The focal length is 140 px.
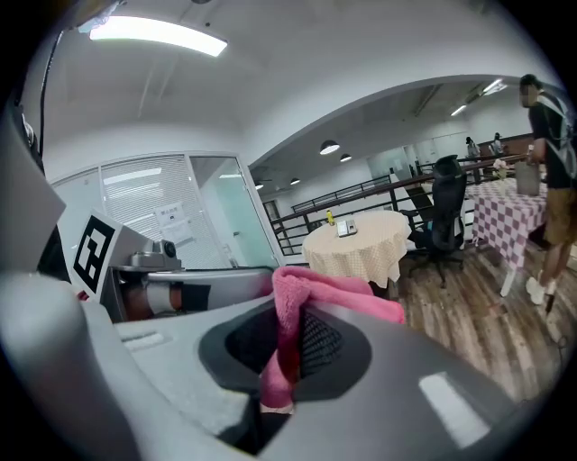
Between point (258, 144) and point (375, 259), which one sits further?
point (258, 144)

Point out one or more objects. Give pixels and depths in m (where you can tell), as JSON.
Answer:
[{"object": "checked table", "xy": [517, 212]}, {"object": "cloth", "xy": [306, 293]}, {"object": "distant round table", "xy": [356, 248], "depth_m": 0.926}]

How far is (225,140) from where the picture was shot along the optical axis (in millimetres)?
2278

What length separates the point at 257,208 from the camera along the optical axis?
105.35 inches

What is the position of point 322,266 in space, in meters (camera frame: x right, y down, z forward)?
(0.284, 0.305, 1.134)

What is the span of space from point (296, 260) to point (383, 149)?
7.488m

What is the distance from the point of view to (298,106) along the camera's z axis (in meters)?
1.801

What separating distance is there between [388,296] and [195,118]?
3.989 meters

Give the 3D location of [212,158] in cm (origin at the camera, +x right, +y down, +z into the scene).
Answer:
(-135.2, -126.5, 206.1)

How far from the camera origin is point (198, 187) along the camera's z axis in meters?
1.847

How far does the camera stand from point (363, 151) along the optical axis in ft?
20.304

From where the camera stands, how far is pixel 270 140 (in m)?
2.259

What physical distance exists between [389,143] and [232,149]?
762.0 centimetres

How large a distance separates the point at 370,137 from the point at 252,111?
639.1 cm

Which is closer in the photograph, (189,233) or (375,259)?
(375,259)

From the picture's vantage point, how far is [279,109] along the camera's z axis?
1.982 metres

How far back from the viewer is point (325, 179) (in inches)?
313.76

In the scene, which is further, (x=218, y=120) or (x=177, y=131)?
(x=218, y=120)
